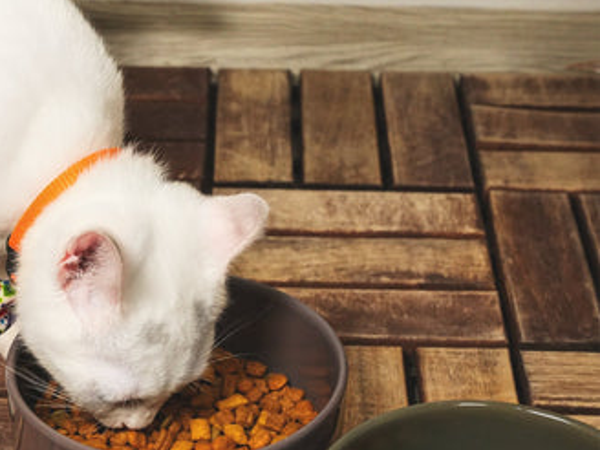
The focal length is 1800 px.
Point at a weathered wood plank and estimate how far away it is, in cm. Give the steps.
Pixel: (370, 213)
Edge pixels: (214, 191), (480, 216)
Size in the image = √((480 - 214)² + (216 - 191)²) = 267 px
Actual size ≈ 14.0 cm
Distance from the camera = focal length · actual size / size in the image = 1800 · 14.0 / 267 = 94.4 cm
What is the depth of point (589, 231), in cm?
93.3
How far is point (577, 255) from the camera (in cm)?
91.7
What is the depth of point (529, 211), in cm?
94.7
